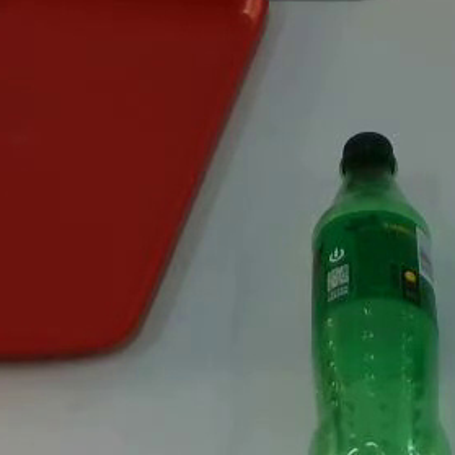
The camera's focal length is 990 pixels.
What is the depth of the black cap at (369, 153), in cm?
54.6
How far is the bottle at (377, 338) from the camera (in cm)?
45.1
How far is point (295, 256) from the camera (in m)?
0.556
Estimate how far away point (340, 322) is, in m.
0.448
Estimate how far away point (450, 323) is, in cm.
51.6
